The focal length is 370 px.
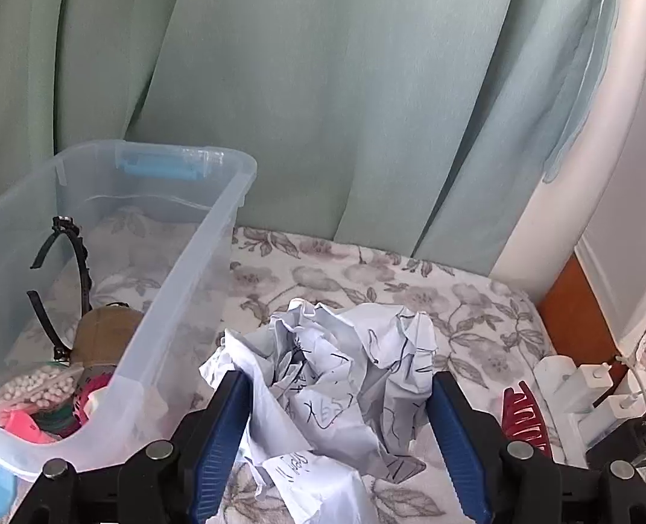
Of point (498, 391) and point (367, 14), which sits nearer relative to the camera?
point (367, 14)

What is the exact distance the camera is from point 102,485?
0.06 metres

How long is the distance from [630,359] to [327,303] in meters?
0.36

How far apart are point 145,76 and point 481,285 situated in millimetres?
524

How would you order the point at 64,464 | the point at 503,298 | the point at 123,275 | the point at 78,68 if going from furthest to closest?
1. the point at 503,298
2. the point at 123,275
3. the point at 78,68
4. the point at 64,464

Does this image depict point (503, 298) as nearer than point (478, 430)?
No

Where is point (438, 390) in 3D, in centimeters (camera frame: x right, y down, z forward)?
(3.3, 3.7, 9.8)

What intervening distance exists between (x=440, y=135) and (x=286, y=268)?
0.796ft

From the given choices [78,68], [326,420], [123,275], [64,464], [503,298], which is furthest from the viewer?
[503,298]

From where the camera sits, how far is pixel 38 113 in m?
0.29

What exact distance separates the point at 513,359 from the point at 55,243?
1.718ft

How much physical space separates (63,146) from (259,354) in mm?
413

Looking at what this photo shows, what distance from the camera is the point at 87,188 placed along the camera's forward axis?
330mm

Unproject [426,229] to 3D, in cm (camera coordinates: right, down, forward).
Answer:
(13.8, -4.4, 48.0)

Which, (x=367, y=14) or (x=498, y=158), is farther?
(x=498, y=158)

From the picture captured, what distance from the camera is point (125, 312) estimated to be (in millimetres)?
255

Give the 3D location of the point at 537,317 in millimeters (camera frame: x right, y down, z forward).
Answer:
(308, 77, 467)

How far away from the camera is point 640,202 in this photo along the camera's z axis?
303 millimetres

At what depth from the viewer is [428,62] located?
1.043 ft

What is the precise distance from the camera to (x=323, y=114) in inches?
15.12

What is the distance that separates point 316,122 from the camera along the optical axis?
39.1 centimetres

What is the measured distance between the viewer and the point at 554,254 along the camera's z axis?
0.48m

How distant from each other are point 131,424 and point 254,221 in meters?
0.40
